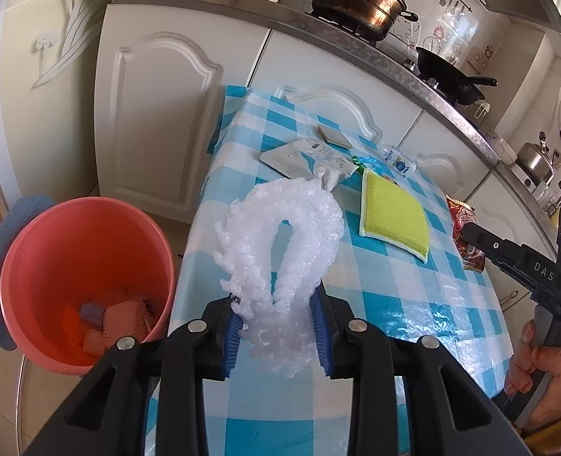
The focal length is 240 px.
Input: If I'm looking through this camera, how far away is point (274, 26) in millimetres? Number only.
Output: 356
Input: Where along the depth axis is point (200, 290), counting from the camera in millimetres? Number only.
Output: 152
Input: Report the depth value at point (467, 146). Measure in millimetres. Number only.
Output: 547
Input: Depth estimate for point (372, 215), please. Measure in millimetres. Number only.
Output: 266
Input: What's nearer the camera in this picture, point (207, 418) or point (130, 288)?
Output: point (207, 418)
